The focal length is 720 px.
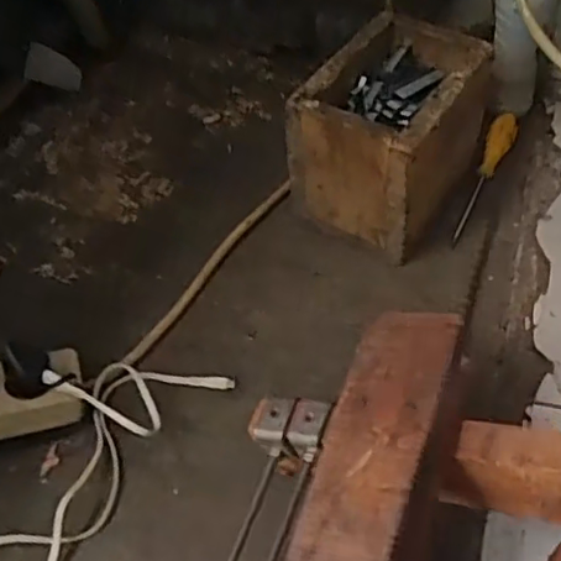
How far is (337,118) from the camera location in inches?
25.66

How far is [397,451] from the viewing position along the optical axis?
19.00 inches

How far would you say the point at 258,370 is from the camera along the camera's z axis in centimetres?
70.1

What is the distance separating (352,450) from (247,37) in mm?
670

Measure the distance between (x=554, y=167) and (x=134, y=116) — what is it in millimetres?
535

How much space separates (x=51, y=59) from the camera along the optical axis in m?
0.918

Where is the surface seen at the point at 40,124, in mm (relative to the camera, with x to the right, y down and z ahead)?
(-294, -197, 932)

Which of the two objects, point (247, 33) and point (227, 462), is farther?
point (247, 33)

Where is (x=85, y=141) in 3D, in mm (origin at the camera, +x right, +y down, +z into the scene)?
(-233, -172, 908)

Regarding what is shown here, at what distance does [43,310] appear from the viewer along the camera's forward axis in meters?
0.760

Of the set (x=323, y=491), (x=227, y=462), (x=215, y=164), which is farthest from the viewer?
(x=215, y=164)

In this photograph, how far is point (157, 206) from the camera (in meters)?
0.835

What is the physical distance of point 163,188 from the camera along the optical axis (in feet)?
2.783

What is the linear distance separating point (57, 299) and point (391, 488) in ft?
1.412

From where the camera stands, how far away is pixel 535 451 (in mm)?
471

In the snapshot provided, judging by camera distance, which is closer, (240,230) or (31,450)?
(31,450)

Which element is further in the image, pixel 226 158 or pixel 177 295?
pixel 226 158

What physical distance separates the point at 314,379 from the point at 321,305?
79 millimetres

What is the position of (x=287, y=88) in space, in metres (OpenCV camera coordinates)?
(0.010, -0.263, 0.971)

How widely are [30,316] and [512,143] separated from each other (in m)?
0.578

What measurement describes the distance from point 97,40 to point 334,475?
68.0cm

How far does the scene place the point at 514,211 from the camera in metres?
0.791

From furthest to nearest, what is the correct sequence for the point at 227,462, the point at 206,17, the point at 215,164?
1. the point at 206,17
2. the point at 215,164
3. the point at 227,462
